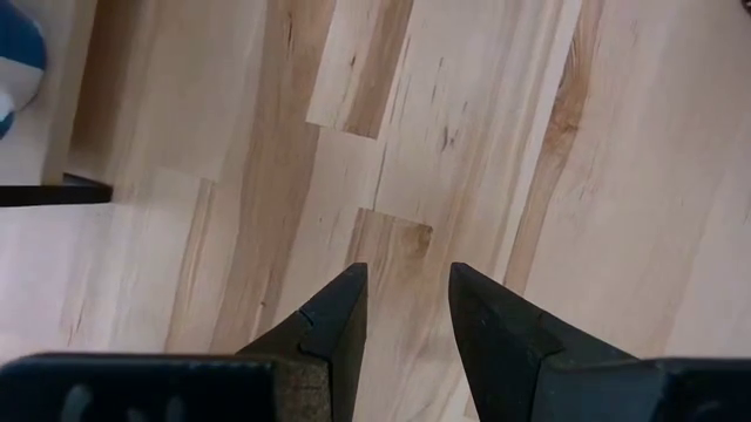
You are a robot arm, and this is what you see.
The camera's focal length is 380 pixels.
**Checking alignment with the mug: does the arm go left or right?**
Left

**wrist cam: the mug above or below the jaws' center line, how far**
Up: 7.2 cm

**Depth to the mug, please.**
18.4 cm

